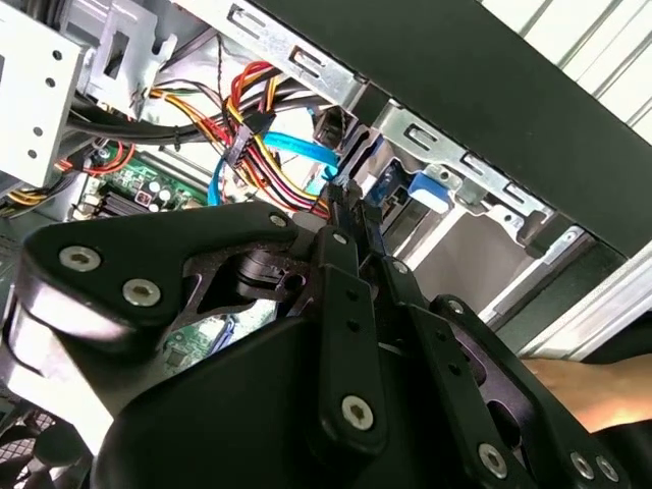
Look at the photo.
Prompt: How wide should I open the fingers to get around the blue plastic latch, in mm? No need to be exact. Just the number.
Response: 11

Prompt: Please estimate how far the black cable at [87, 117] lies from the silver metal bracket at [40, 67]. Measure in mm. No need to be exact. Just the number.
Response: 78

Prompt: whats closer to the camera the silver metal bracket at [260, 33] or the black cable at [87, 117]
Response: silver metal bracket

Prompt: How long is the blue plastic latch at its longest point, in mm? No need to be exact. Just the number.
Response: 18

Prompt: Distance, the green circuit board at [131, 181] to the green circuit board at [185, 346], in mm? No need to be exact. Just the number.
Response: 183

